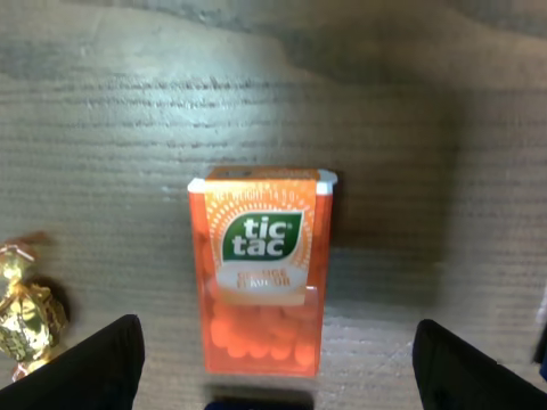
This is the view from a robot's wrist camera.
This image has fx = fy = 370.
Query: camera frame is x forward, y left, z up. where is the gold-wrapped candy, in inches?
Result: [4.6, 3.1, -1.4]
